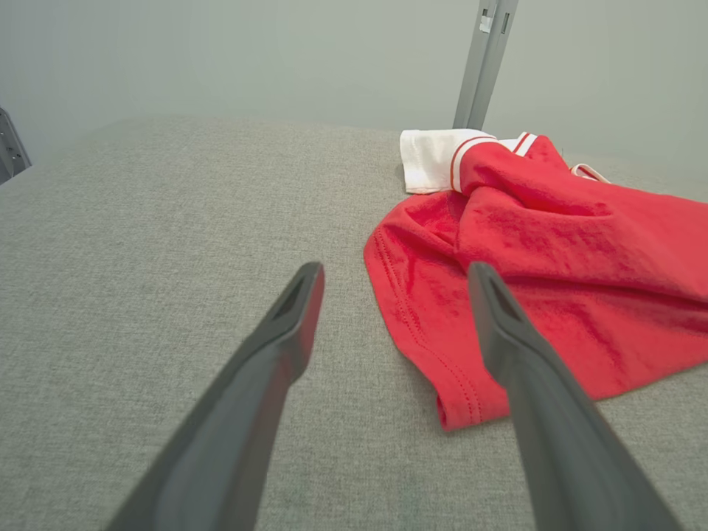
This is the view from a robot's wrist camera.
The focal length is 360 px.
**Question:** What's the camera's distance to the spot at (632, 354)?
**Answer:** 19.1 centimetres

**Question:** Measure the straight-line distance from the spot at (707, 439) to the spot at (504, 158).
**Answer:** 20.9 centimetres

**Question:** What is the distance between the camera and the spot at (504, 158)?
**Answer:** 25.3 centimetres

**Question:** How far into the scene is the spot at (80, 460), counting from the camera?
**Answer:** 16.4 centimetres

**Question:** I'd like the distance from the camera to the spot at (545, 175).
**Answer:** 23.7 centimetres

